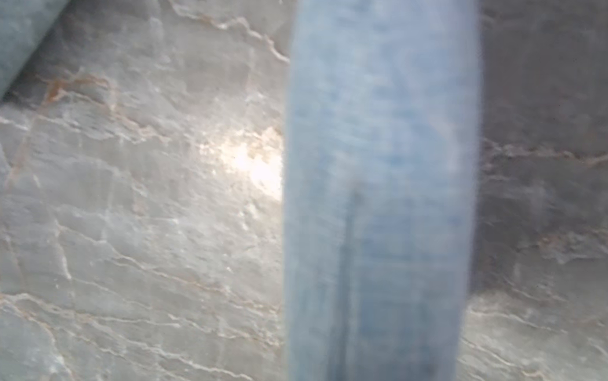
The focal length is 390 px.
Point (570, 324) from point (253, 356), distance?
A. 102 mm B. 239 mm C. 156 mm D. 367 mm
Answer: A
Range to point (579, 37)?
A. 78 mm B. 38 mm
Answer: A
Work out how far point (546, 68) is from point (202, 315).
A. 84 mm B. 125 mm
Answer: B
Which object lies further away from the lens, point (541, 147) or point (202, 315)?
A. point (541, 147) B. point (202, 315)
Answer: B
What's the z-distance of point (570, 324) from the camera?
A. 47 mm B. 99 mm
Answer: B
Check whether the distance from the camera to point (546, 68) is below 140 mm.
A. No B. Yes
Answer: B
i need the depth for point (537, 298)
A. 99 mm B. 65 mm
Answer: A
